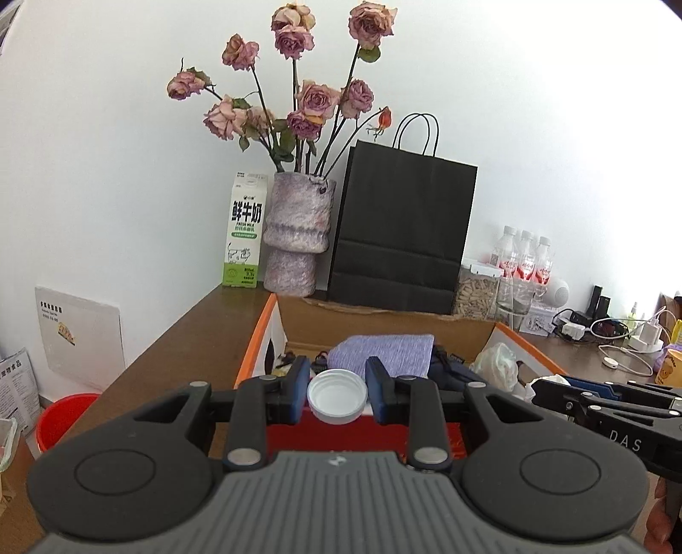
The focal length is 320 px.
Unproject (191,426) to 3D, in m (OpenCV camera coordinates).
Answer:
(-0.037, 0.036, 0.069)

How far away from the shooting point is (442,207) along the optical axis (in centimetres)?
59.0

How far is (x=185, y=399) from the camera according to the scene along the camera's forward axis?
0.084 meters

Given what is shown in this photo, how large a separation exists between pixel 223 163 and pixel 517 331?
760 mm

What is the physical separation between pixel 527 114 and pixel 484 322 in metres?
0.612

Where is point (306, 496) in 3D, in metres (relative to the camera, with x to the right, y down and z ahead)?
(-0.006, 0.037, 0.047)

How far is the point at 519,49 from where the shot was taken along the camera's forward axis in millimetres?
586

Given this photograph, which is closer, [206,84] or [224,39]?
[206,84]

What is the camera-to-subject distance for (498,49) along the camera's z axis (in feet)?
1.936

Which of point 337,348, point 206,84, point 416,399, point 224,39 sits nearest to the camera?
point 416,399

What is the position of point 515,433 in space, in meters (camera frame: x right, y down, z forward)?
(0.042, 0.035, 0.061)

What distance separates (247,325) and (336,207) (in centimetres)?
32.2

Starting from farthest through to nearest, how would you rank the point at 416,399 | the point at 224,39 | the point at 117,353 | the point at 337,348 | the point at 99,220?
the point at 117,353
the point at 99,220
the point at 224,39
the point at 337,348
the point at 416,399

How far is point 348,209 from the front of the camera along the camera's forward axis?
59.0 cm

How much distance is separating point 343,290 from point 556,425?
56.3cm

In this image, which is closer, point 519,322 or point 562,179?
point 519,322

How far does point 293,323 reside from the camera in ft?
1.342

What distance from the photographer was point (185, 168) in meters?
0.659

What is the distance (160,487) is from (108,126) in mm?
945

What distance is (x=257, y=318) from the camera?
496 mm

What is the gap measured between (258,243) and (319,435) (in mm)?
490

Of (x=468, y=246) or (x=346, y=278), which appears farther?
(x=468, y=246)

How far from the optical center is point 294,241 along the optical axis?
0.589 m
